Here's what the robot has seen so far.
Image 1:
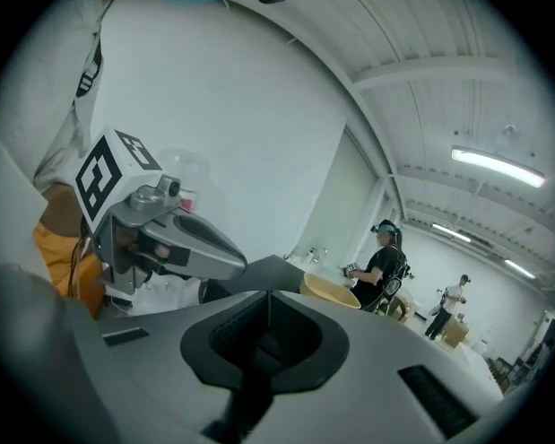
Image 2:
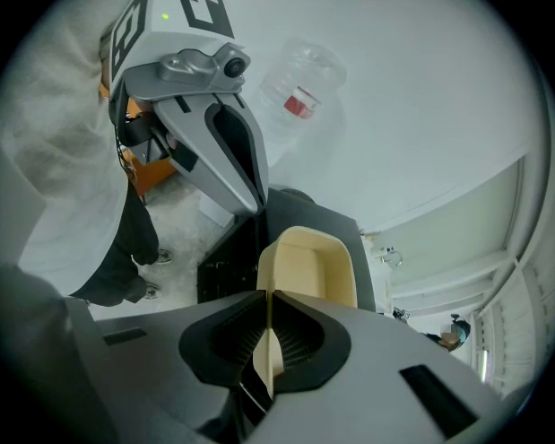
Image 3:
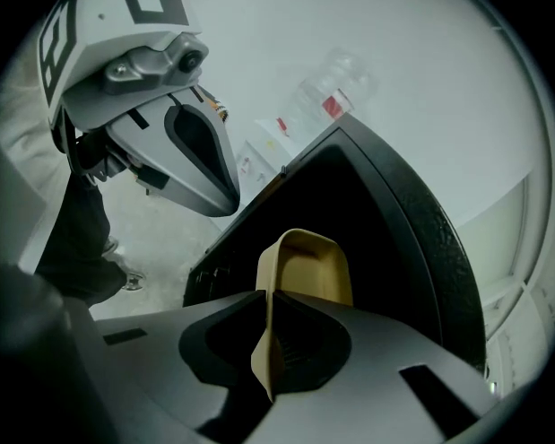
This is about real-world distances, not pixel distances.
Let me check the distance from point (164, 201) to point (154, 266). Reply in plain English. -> Point (164, 201) and point (154, 266) are 502 millimetres apart.
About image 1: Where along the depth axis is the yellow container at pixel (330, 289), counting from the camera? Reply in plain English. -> The yellow container at pixel (330, 289) is at a depth of 404 millimetres.
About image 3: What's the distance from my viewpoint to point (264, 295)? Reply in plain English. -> The distance from the camera to point (264, 295) is 106 millimetres.
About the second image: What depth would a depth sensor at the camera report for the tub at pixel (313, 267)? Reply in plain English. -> Along the camera's viewing axis, the tub at pixel (313, 267) is 169 millimetres out.
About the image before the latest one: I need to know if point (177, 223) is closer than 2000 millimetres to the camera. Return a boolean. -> True
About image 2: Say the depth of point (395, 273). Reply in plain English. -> Point (395, 273) sits 1528 millimetres from the camera.
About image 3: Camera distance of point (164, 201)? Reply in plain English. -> Point (164, 201) lies at roughly 857 millimetres from the camera.
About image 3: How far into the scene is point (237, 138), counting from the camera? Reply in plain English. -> The estimated depth of point (237, 138) from the camera is 908 millimetres.
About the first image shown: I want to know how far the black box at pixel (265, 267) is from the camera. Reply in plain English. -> The distance from the camera to the black box at pixel (265, 267) is 422 millimetres.
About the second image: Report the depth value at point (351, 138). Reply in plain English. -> Point (351, 138) appears at a camera distance of 639 millimetres.
